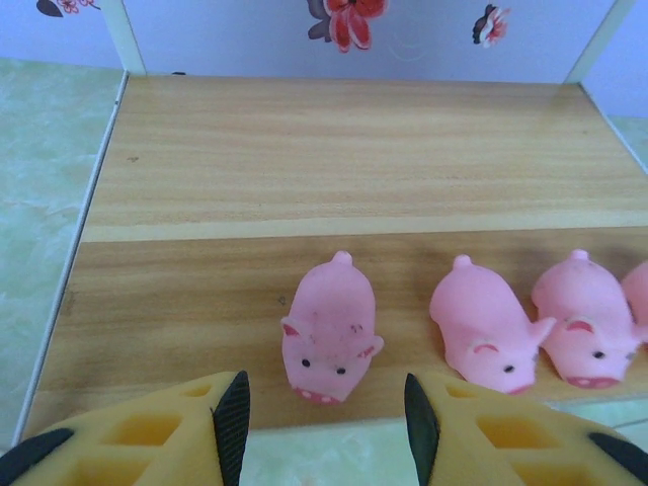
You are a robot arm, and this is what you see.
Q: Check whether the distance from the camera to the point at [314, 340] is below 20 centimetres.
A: yep
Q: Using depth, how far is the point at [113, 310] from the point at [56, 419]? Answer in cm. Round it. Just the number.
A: 4
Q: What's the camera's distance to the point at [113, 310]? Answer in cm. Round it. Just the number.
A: 15
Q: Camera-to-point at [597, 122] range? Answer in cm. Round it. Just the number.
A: 24
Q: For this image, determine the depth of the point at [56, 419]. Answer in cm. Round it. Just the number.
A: 13
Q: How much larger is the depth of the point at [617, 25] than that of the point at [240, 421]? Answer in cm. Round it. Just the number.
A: 16
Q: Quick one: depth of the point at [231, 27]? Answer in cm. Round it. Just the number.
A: 44
